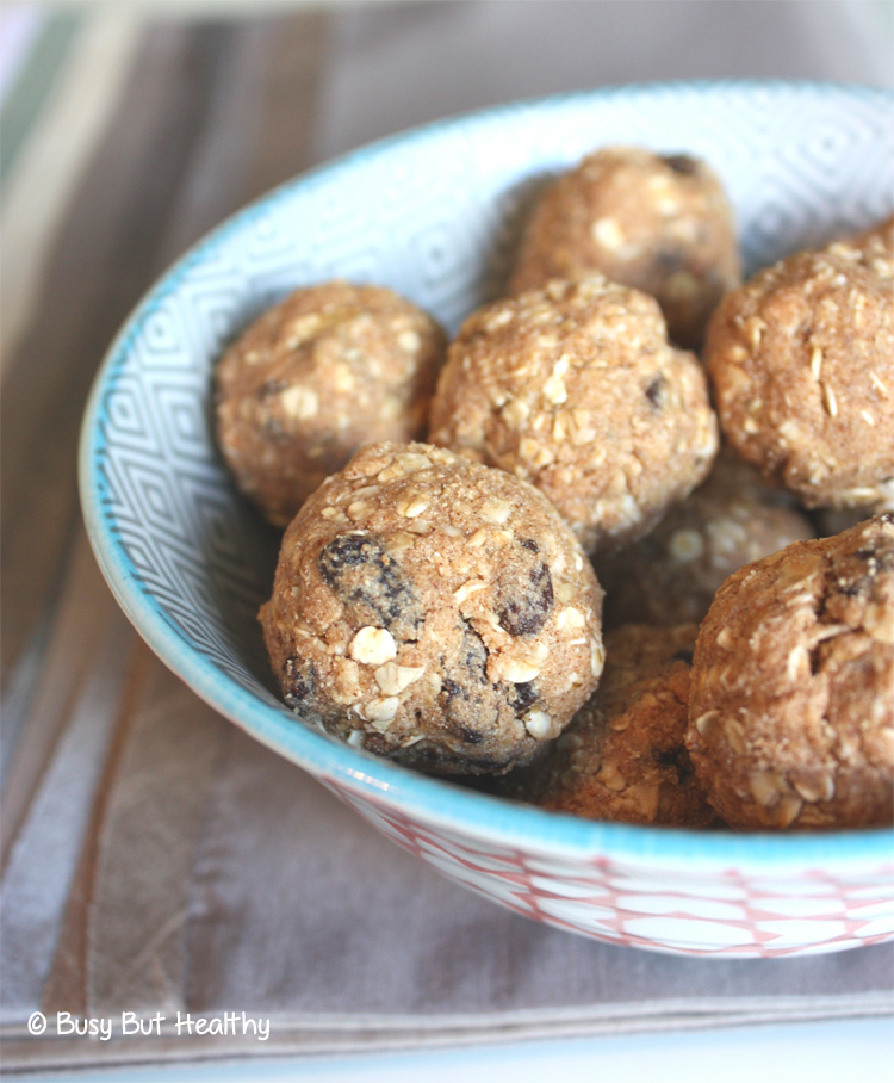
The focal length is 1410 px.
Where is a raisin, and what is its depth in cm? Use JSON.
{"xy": [371, 583], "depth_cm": 15.5}
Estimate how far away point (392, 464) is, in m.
0.167
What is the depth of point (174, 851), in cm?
19.3
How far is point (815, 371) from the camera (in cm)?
17.1
